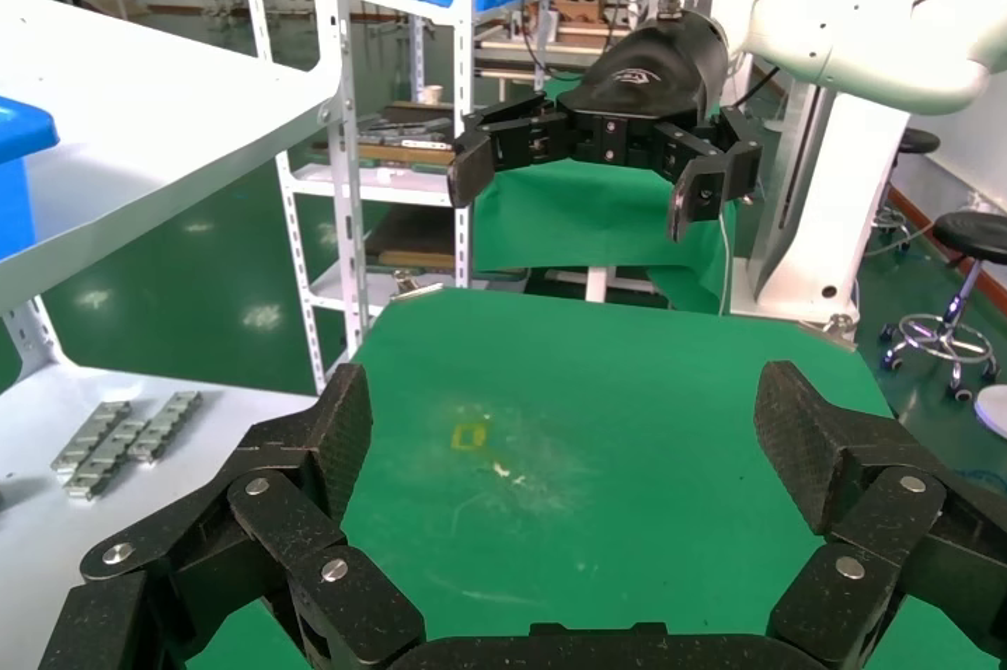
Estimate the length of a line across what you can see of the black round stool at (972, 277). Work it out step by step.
True span ≈ 52.5 cm
Edges: (938, 356), (999, 217)
Span in the image = sqrt((999 - 938)^2 + (356 - 217)^2) = 152 px
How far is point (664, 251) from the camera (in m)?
1.346
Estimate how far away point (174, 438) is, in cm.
68.1
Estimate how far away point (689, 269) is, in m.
1.351
